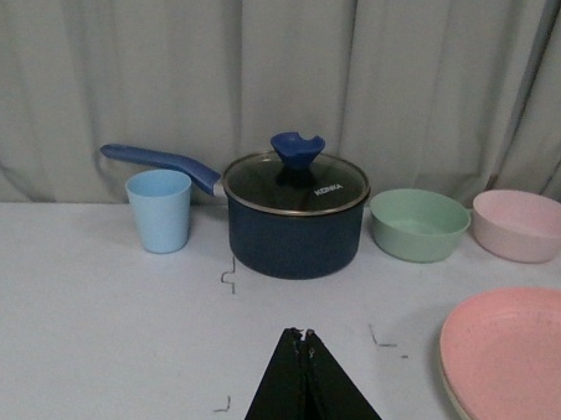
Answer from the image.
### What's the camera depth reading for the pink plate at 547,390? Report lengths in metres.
0.421

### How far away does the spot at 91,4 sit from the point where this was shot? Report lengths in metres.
0.541

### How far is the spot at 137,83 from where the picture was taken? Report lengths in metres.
0.581

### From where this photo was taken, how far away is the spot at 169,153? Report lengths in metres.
0.637

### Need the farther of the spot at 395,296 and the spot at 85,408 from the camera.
spot at 395,296

